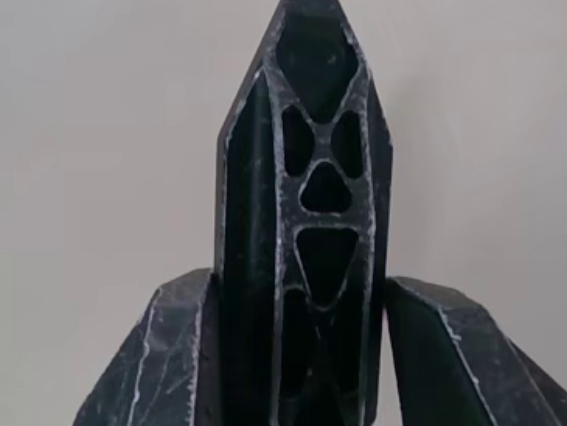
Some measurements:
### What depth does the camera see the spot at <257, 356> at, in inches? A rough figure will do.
Roughly 3 in.

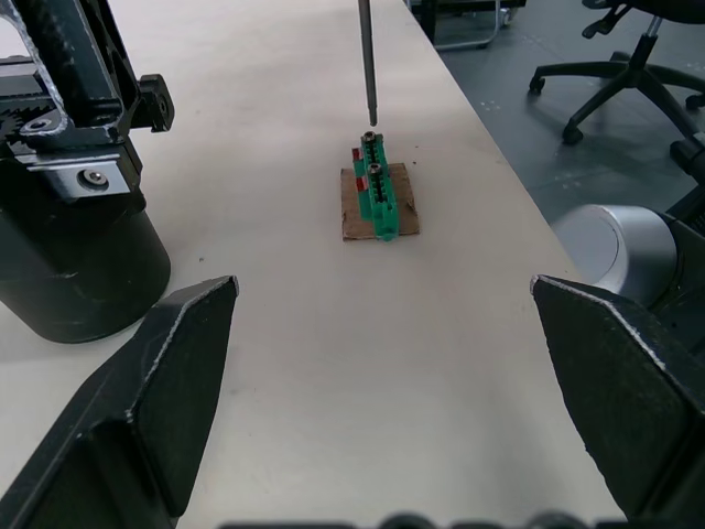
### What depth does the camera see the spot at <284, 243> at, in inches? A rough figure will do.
Roughly 6 in.

